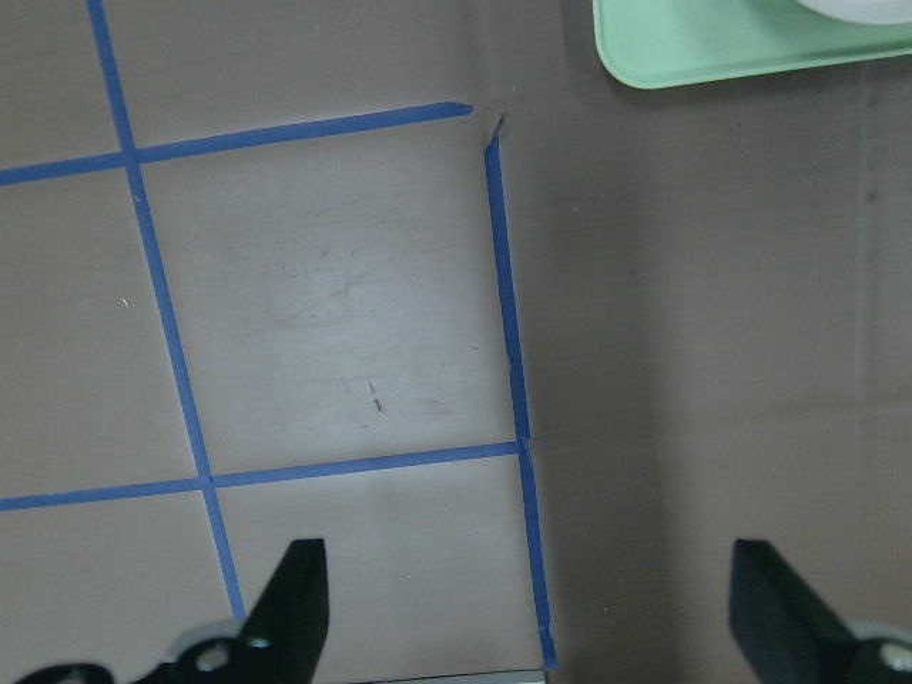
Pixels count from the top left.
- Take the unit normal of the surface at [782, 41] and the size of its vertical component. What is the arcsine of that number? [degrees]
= 90
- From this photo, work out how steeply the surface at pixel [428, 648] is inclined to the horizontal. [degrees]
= 0
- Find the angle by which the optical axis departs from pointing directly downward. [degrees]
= 14
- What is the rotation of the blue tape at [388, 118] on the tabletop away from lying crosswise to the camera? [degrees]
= 8
